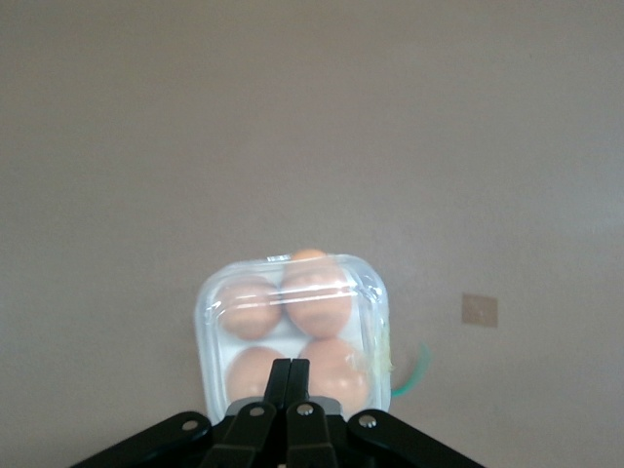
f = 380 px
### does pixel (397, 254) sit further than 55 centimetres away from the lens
no

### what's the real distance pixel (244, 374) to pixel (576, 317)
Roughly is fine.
About 26 centimetres.

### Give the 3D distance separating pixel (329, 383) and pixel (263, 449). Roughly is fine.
Around 13 centimetres, point to point.

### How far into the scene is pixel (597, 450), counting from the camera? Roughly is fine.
Looks like 27 centimetres.

